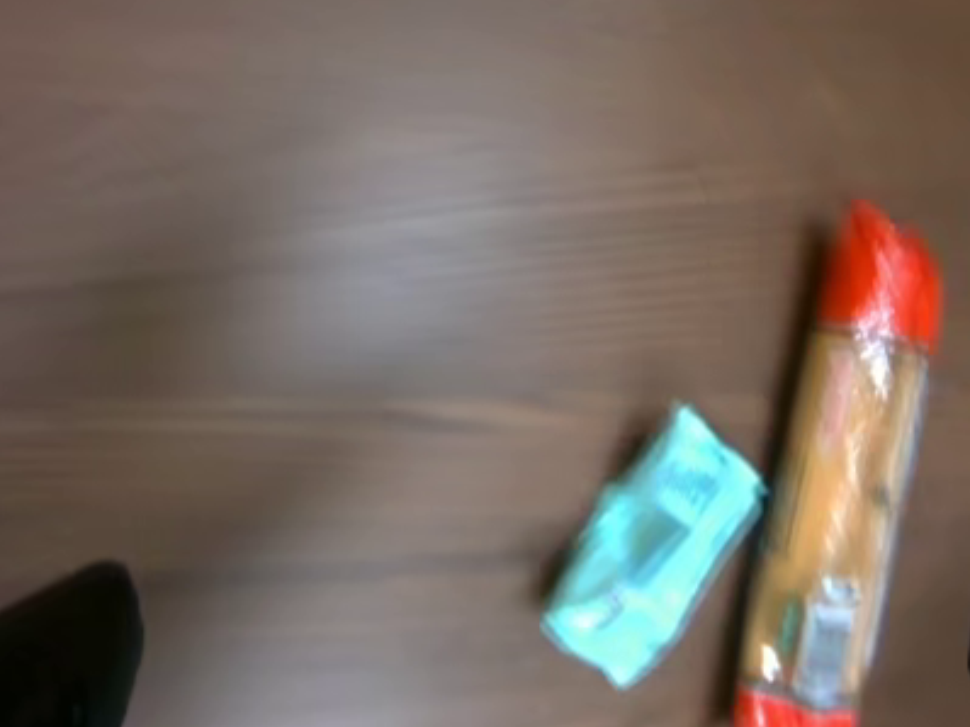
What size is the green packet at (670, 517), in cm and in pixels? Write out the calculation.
Actual size ≈ 12.1 cm
Edge pixels: (579, 657), (720, 442)
Size in the image = √((720 − 579)² + (657 − 442)²) = 257 px
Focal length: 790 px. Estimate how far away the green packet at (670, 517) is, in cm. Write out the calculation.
Distance from the camera = focal length × actual size / size in the image = 790 × 12.1 / 257 = 37.2 cm
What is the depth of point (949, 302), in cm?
45.8
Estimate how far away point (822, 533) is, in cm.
38.0
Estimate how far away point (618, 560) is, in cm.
36.1
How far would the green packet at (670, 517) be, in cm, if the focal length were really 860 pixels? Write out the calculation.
Distance from the camera = focal length × actual size / size in the image = 860 × 12.1 / 257 = 40.5 cm
